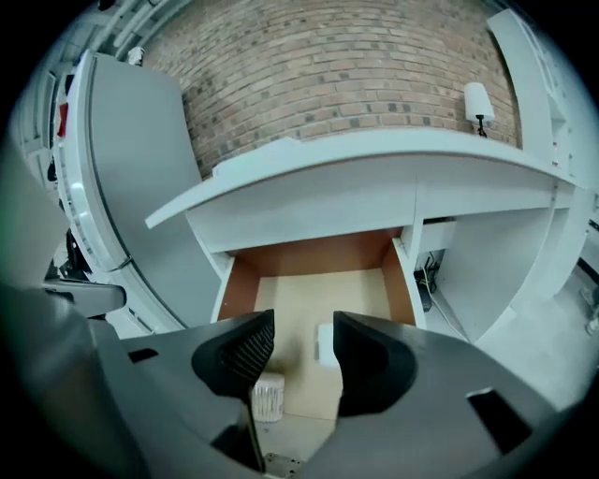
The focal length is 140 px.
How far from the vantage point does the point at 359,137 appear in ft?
0.239

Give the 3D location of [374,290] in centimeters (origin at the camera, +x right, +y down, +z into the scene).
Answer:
(14.5, 10.0, 25.2)

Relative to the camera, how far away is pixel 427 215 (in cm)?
13.3

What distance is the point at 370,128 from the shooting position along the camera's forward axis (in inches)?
20.14

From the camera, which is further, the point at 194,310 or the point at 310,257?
the point at 194,310

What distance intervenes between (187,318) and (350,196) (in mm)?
768

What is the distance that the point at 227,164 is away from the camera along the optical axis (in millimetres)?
237

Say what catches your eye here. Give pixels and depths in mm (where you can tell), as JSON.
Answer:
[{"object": "open drawer", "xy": [318, 272], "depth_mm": 299}, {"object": "cotton-swab jar", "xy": [267, 398]}, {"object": "small white box", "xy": [325, 345]}]

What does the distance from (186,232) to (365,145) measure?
75.2 centimetres

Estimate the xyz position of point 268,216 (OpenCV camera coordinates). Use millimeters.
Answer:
(-39, -27, 162)

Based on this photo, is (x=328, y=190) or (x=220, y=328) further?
(x=328, y=190)

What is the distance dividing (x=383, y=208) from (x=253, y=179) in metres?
0.130

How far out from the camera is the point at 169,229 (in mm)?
471

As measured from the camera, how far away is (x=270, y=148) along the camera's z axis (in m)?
0.221

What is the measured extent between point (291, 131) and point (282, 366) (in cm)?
82.1

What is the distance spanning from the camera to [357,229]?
0.158 metres

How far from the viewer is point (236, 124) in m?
0.567

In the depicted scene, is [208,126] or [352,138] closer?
[352,138]
